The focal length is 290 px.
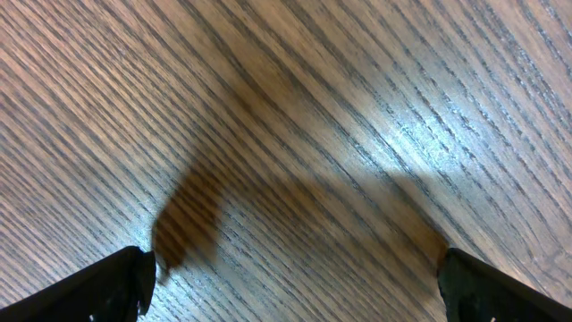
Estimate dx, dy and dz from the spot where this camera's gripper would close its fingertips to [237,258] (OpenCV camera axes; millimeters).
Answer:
(-17, 0, 6)

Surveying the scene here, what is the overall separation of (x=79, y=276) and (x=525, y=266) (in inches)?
5.33

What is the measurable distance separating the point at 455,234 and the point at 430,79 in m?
0.052

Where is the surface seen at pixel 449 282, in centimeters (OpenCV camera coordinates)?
(4.8, 3.6, 8.5)

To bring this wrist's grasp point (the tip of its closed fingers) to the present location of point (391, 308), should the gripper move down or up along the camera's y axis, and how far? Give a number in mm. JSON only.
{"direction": "down", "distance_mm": 18}

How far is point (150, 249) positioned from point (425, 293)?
3.86 inches

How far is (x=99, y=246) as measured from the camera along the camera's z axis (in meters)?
0.103

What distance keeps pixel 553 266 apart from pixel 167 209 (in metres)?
0.131

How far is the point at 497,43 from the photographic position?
0.271 ft

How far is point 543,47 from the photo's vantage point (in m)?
0.083

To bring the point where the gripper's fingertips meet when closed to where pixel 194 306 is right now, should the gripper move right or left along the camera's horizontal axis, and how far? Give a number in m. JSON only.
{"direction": "left", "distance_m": 0.033}

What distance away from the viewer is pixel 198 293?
4.13 inches

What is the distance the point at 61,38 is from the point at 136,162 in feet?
0.142

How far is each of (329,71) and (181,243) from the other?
0.076 meters

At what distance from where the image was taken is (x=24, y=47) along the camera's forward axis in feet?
0.292

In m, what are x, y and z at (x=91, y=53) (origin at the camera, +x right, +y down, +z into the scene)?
(-0.060, -0.033, 0.088)

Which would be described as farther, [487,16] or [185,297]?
[185,297]

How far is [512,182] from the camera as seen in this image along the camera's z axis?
9.1 cm

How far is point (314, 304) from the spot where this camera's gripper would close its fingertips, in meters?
0.022

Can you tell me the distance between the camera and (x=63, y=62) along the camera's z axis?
0.293ft

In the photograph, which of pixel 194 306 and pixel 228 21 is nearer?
pixel 228 21

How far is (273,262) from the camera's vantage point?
0.331ft

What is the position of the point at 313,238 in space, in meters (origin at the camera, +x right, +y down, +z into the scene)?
(0.009, 0.026, 0.098)

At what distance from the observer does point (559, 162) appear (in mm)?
89
